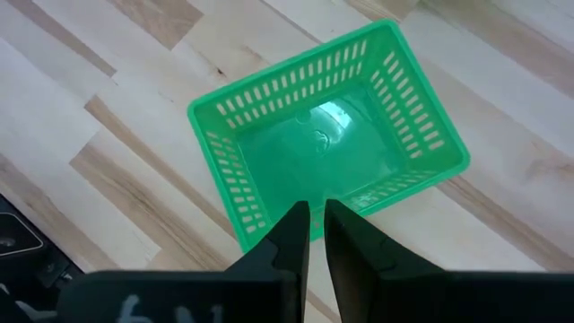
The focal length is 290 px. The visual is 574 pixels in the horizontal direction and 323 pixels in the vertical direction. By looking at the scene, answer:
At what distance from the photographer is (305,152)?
23.9 centimetres

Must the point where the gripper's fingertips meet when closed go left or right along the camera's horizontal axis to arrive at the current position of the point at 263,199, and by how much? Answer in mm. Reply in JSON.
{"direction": "left", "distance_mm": 28}

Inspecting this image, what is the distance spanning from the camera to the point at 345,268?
0.082 metres

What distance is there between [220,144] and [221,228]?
0.228ft

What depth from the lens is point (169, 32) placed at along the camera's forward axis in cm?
26.0

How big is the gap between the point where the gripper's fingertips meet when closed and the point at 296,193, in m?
0.125

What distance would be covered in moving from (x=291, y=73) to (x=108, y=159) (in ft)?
0.550

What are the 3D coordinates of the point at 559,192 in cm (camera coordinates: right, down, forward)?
(21.6, 2.3, 23.0)

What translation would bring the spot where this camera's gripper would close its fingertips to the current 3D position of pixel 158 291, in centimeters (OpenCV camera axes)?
(-2.6, -0.3, -7.4)

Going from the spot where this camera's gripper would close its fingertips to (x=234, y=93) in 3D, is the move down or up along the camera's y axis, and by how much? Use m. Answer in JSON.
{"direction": "up", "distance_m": 0.065}

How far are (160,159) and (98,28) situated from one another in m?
0.137

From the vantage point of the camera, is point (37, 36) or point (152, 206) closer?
point (152, 206)

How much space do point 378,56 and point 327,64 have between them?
0.131 ft

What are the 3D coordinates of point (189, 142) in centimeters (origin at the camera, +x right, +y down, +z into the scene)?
(-8.0, -1.8, 24.4)

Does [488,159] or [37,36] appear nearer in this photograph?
[488,159]

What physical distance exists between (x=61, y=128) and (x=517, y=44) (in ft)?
1.308

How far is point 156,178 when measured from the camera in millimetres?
240

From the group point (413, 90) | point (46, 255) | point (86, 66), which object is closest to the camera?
point (413, 90)

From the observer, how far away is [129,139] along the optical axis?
246 mm

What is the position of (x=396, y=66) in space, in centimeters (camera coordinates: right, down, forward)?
(7.6, -6.7, 20.2)

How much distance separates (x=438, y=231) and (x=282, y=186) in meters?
0.126

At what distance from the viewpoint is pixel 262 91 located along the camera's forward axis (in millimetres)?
203

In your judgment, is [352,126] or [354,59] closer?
[354,59]

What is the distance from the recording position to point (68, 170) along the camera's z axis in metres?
0.243

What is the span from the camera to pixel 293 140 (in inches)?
9.49

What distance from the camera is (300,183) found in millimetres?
235

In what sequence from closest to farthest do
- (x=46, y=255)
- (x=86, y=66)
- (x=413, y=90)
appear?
(x=413, y=90) → (x=46, y=255) → (x=86, y=66)
